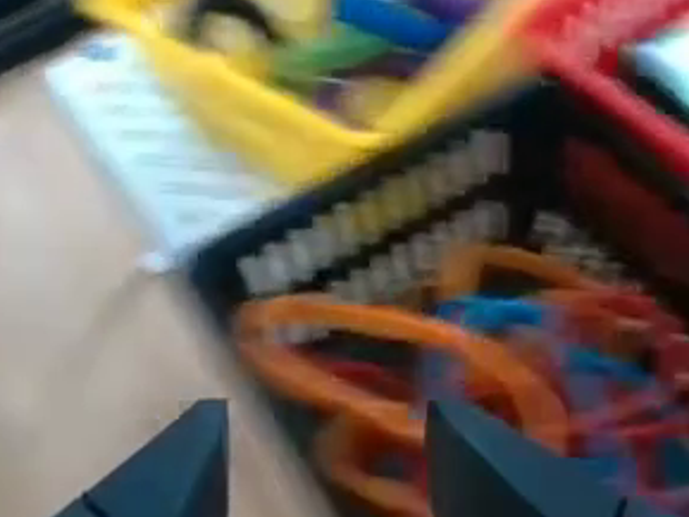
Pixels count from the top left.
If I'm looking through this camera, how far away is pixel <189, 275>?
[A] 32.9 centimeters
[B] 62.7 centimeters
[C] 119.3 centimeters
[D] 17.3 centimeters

D

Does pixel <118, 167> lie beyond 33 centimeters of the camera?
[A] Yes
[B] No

B

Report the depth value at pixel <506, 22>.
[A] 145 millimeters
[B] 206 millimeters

B

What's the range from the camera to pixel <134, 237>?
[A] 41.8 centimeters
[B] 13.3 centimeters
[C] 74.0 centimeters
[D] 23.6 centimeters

A

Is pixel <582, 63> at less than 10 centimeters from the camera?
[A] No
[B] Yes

A

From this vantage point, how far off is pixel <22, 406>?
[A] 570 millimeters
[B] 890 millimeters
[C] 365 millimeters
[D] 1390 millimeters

C

